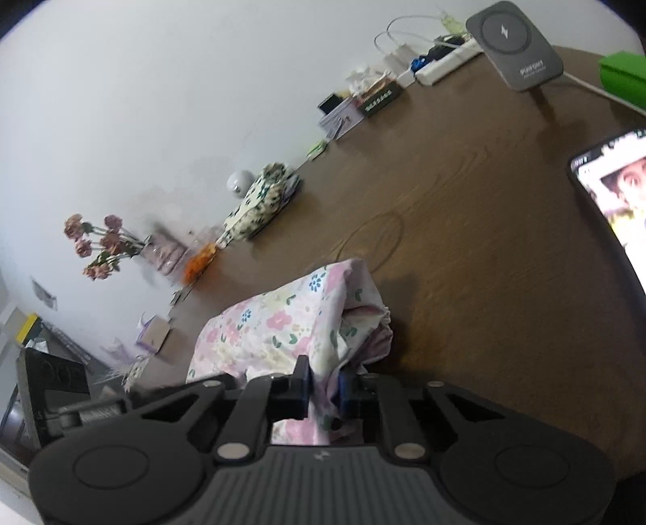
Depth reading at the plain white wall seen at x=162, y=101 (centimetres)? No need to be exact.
Close to 69cm.

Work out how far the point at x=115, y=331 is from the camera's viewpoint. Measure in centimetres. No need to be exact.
193cm, roughly.

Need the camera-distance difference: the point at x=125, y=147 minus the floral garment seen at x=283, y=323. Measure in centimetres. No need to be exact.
By about 66cm.

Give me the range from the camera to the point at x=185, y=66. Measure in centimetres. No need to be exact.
Estimated at 61cm.

